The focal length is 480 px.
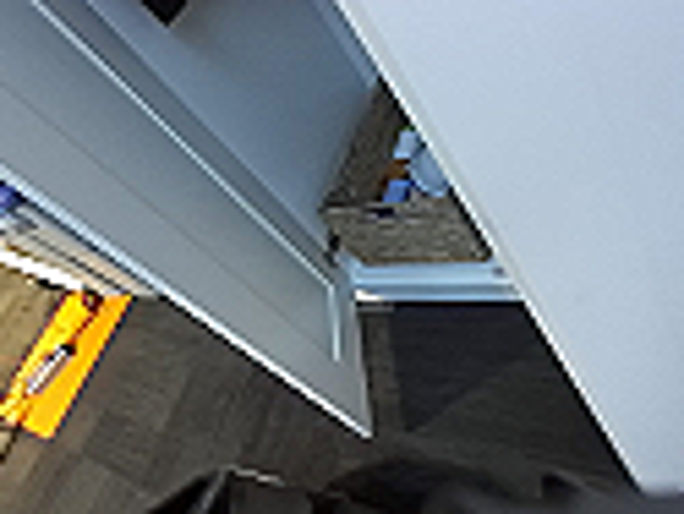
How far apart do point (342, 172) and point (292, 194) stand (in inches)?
5.86

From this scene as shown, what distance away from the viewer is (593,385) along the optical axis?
1.358 feet

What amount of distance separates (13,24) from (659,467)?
95.0 cm

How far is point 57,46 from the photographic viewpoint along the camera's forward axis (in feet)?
2.036

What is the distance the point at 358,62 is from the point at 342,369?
75.8cm

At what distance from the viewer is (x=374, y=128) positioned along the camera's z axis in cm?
119.8

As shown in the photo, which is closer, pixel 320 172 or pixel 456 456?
pixel 456 456

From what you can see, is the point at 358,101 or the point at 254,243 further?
the point at 358,101

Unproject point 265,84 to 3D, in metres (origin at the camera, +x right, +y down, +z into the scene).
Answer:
(-0.160, -0.357, 0.984)

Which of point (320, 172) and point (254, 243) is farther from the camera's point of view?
point (320, 172)

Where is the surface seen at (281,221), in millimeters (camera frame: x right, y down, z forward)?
(-127, -74, 991)

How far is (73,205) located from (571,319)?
52.8 cm

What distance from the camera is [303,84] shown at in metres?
1.069

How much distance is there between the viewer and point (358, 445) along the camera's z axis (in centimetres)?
100.8

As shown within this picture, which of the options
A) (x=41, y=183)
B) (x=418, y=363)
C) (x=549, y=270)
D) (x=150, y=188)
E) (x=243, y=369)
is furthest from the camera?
(x=243, y=369)

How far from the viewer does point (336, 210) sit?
103.7cm

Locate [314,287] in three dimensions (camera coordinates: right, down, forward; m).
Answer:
(-0.059, 0.063, 0.997)

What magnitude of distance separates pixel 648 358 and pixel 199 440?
1109mm

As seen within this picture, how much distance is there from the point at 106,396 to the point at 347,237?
3.721 ft

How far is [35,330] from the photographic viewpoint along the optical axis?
2.263 m

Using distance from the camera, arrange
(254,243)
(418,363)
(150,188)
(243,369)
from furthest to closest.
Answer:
(243,369) > (418,363) > (254,243) > (150,188)

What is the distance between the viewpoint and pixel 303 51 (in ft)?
3.500

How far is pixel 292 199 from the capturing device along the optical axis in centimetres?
104.9
